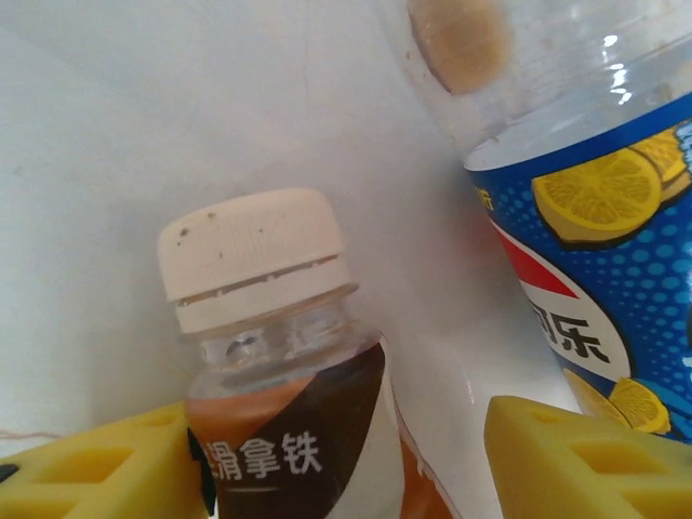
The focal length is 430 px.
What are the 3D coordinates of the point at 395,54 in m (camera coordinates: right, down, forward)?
(0.012, -0.050, 0.104)

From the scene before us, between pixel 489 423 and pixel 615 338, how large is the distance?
0.03 meters

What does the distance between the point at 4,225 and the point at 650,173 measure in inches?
4.42

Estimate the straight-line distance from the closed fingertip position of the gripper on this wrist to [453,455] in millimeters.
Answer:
42

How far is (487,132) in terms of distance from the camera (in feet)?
0.37

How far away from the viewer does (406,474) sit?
3.00 inches

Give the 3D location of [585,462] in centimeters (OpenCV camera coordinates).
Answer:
(3.9, 3.3, 6.9)

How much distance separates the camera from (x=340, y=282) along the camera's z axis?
0.08 metres

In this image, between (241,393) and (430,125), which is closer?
(241,393)

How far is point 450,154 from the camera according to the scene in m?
0.11

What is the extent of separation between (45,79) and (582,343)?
117 mm

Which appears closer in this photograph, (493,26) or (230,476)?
(230,476)

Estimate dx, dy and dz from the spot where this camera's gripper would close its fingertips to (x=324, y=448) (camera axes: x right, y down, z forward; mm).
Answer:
(-5, -6, -28)

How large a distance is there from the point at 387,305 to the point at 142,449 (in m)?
0.06

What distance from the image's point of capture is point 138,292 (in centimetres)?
8.9

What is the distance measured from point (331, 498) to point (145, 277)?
0.06 metres

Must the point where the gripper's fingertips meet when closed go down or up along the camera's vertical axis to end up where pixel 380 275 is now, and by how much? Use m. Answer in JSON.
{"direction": "up", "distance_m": 0.031}

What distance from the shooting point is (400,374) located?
0.11 meters

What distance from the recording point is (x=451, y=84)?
108 millimetres

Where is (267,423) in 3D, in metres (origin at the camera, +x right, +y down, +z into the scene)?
(-0.012, 0.024, 0.063)

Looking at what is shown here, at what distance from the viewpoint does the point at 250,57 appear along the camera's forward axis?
0.09m

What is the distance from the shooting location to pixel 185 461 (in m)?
0.07

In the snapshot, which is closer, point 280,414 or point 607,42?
point 280,414

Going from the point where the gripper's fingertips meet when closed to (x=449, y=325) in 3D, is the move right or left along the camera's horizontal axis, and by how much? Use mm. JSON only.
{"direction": "right", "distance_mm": 26}
